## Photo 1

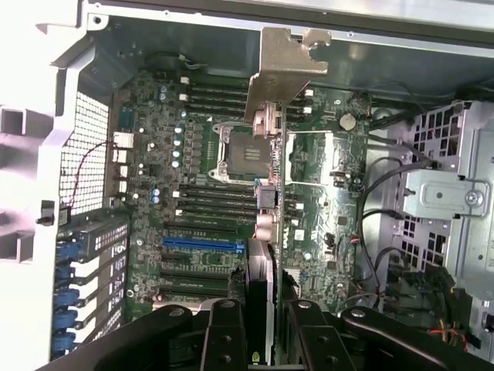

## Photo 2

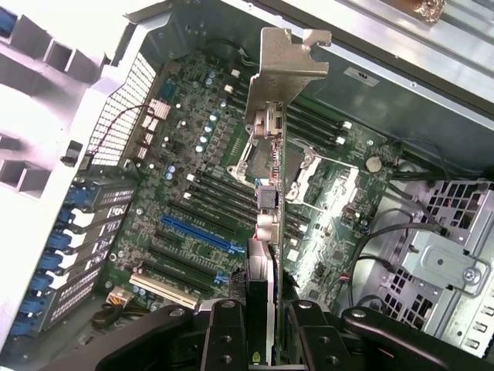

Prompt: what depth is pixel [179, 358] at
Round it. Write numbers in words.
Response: ten centimetres

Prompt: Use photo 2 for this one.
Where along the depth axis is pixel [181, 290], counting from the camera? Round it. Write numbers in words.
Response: thirty-eight centimetres

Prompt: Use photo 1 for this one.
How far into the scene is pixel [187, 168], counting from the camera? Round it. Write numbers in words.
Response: thirty-seven centimetres

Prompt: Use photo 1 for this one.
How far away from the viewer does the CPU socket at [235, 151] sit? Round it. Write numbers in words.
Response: thirty-seven centimetres

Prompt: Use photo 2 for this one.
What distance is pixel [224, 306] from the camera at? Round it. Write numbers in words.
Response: eleven centimetres

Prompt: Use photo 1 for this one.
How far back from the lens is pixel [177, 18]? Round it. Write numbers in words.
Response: twenty-two centimetres

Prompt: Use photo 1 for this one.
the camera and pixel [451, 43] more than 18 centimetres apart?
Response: yes

